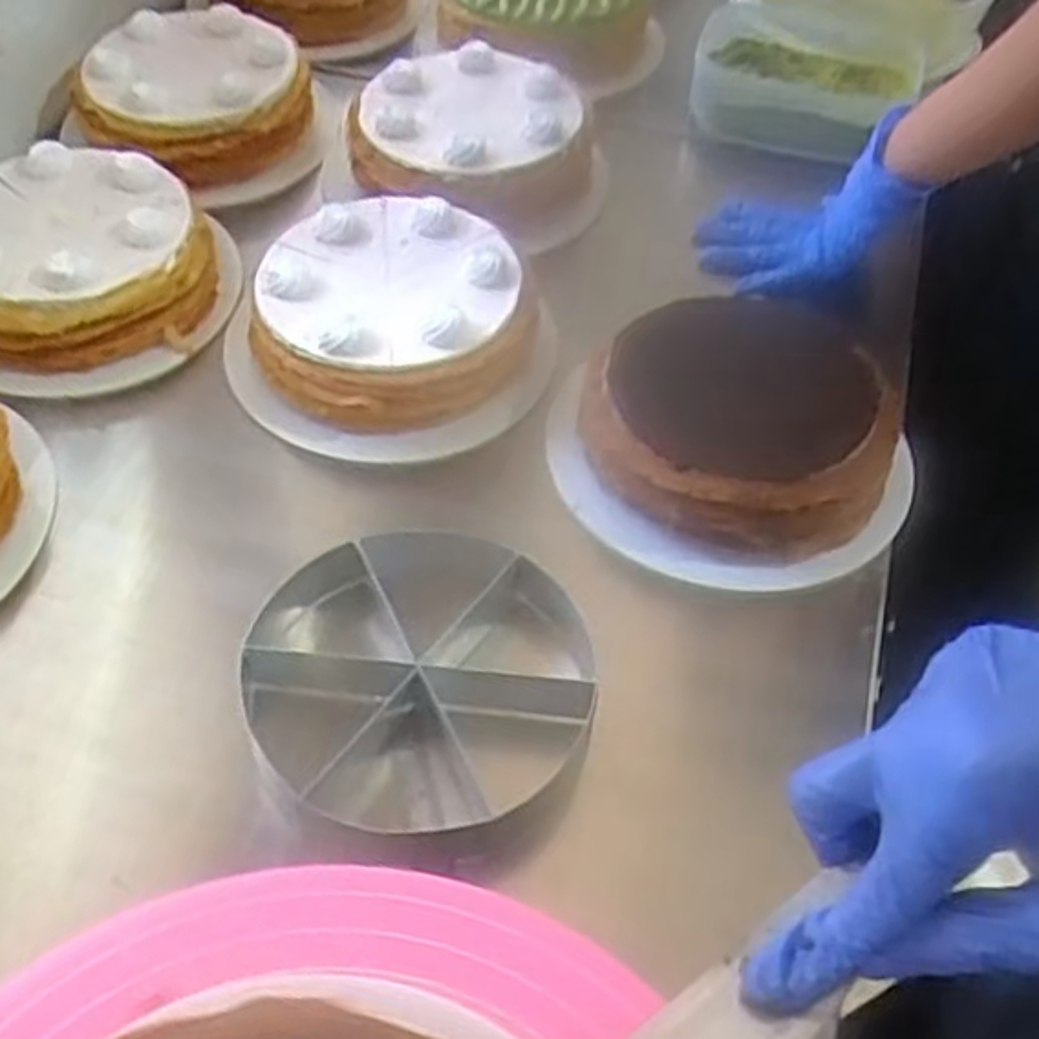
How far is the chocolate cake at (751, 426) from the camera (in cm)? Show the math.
Endpoints: (546, 446), (908, 449)
True span ≈ 21.0 cm
Apparent span = sqrt((908 - 546)^2 + (449 - 446)^2) = 362 px
Focal length ≈ 1150 px
Distance from the camera = focal length * true span / apparent span = 1150 * 21.0 / 362 = 66.7 cm
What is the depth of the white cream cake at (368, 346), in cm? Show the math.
Endpoints: (225, 331), (555, 329)
True span ≈ 20.9 cm
Apparent span = sqrt((555 - 225)^2 + (331 - 329)^2) = 330 px
Distance from the camera = focal length * true span / apparent span = 1150 * 20.9 / 330 = 72.8 cm
